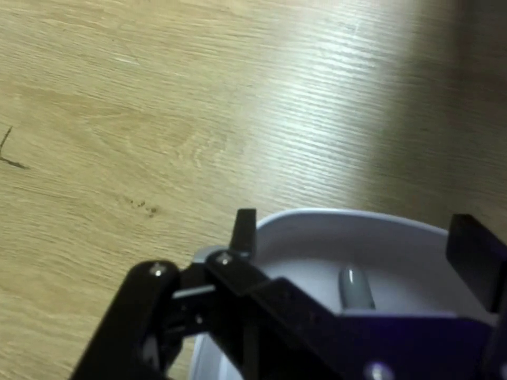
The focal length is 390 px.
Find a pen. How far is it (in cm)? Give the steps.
Position in the image: (355, 288)
Edges: (339, 293), (368, 285)
Apparent size = √((368 - 339)² + (293 - 285)²) = 30 px
Actual size ≈ 2.0 cm
Depth = focal length × actual size / apparent size = 390 × 2.0 / 30 = 26.0 cm
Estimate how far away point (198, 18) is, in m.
0.330
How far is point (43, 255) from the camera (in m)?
0.279
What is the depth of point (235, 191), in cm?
28.7
